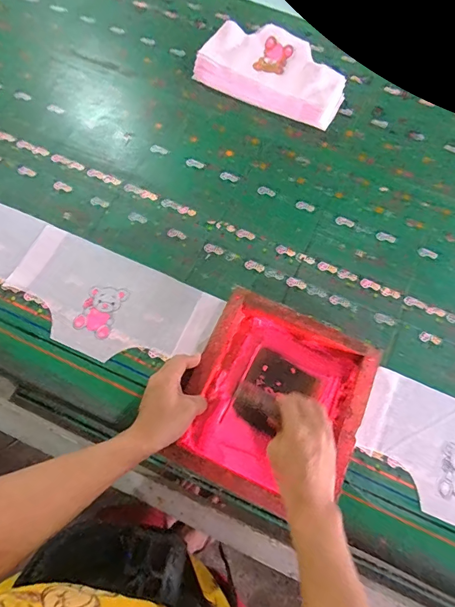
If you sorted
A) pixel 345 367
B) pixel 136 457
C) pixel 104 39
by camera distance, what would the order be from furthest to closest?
pixel 104 39, pixel 345 367, pixel 136 457

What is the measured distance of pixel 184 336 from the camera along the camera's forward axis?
60.3cm

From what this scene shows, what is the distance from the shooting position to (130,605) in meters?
0.359

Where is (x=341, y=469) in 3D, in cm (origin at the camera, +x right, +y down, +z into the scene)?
(14.9, 21.8, 49.8)

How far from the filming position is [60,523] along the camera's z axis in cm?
39.2

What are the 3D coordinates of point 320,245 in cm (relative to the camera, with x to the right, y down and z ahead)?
(16.6, -10.3, 67.5)

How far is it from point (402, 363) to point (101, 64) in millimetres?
856

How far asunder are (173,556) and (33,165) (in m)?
0.688

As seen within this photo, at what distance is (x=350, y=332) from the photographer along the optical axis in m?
0.617

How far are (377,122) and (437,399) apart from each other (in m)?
0.539

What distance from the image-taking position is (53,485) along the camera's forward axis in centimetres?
39.6

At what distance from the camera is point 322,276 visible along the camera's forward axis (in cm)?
64.5

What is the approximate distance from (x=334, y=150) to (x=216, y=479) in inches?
24.43

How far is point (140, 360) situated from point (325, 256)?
36.3cm

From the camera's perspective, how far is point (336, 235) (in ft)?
2.233

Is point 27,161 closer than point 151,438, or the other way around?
point 151,438

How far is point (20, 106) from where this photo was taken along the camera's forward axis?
0.777 metres

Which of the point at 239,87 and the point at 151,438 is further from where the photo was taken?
the point at 239,87

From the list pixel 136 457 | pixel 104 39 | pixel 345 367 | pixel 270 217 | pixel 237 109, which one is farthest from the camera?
pixel 104 39

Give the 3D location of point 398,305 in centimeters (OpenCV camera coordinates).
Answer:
(28.3, 0.3, 62.5)

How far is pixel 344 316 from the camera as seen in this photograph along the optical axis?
24.57 inches

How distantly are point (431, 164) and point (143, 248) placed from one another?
57.4 centimetres

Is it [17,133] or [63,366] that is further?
[17,133]
